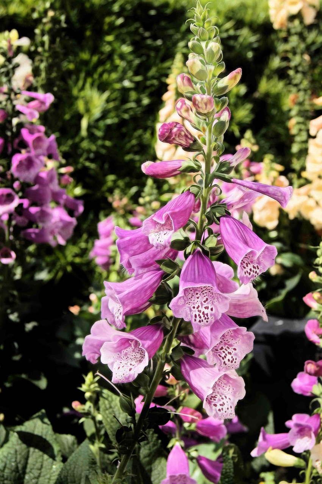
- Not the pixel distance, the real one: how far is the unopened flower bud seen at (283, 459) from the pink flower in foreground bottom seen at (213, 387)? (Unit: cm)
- 16.5 centimeters
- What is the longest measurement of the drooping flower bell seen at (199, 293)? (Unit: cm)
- 4.6 centimeters
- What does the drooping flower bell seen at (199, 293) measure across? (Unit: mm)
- 32 millimeters
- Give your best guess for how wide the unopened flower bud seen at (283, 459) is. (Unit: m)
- 0.012 meters
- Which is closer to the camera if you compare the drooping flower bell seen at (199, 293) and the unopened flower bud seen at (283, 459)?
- the drooping flower bell
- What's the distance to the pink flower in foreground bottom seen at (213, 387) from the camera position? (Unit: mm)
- 424 millimeters
